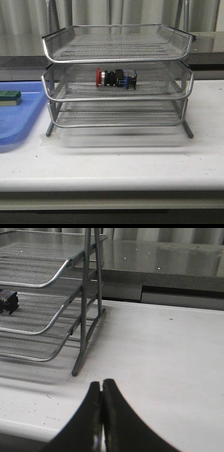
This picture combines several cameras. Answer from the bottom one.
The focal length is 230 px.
[INFO] pixel (183, 364) z-depth: 44.5 cm
[INFO] depth at pixel (192, 241): 118.2 cm
[INFO] proximity winner pixel (18, 370) vs pixel (169, 411): Pixel (169, 411)
